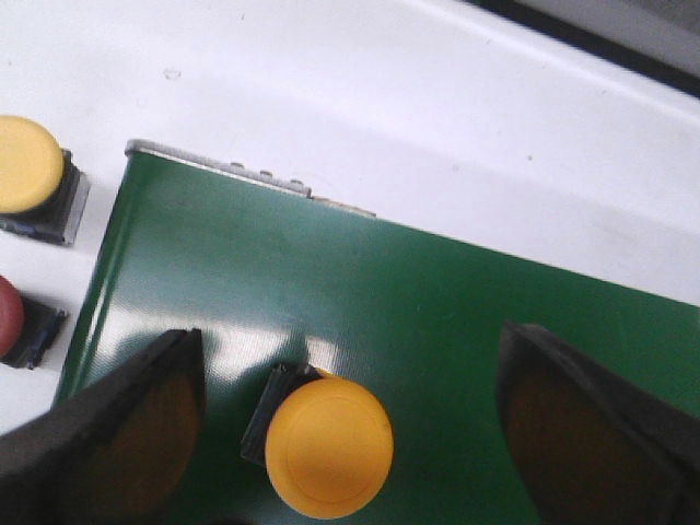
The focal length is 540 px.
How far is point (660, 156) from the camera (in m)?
0.394
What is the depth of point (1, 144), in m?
0.208
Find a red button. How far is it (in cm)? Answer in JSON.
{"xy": [11, 301], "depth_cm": 19.9}
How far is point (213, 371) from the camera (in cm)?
21.9
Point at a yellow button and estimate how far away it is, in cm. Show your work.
Pixel: (30, 152)
Edge pixels: (31, 121), (31, 208)
Span in pixels = 208 - 121 = 87 px
Actual span ≈ 3.4 cm
Distance from the camera = focal length · actual span / span in pixels = 540 · 3.4 / 87 = 21.1 cm
